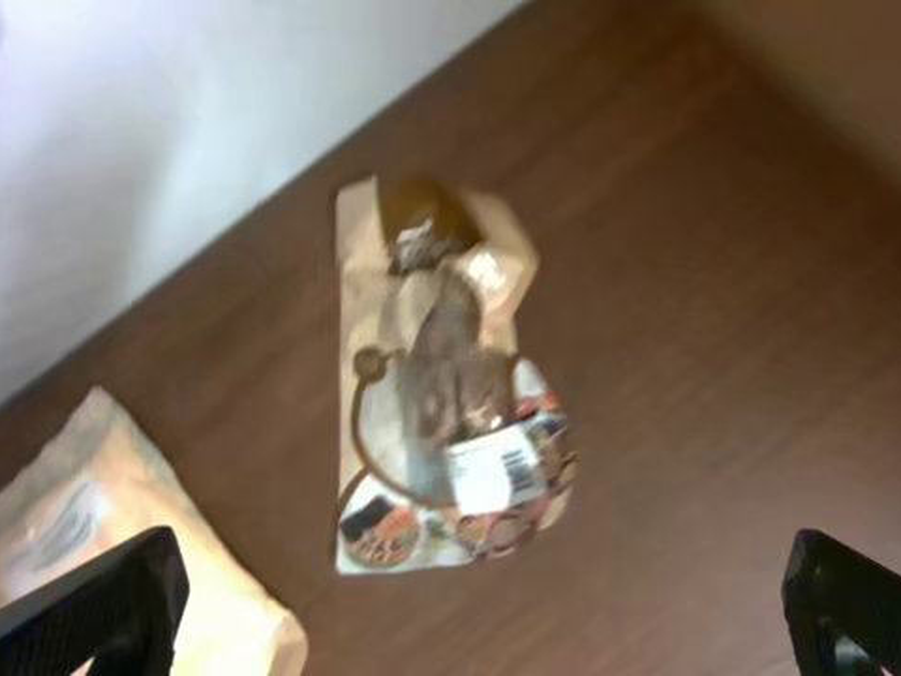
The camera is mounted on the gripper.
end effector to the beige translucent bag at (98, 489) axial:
8.7 in
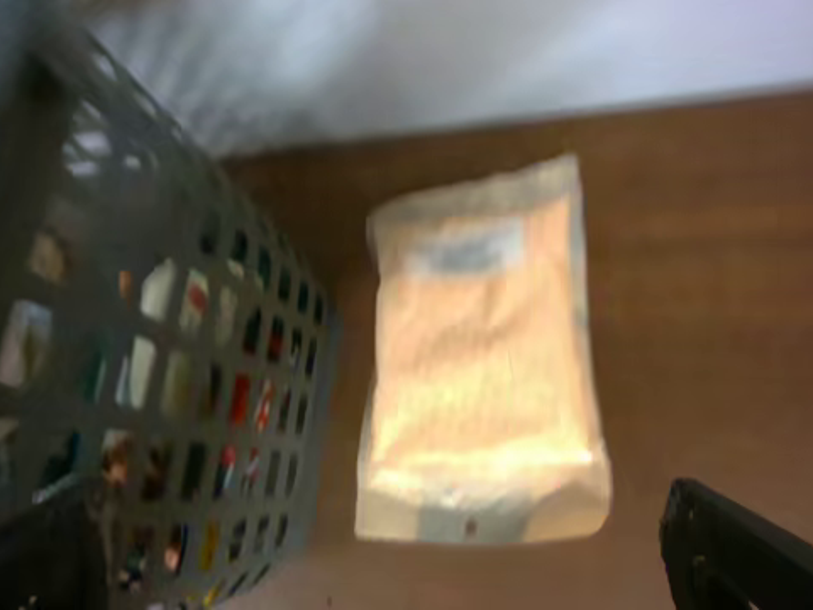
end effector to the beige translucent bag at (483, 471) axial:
7.1 in
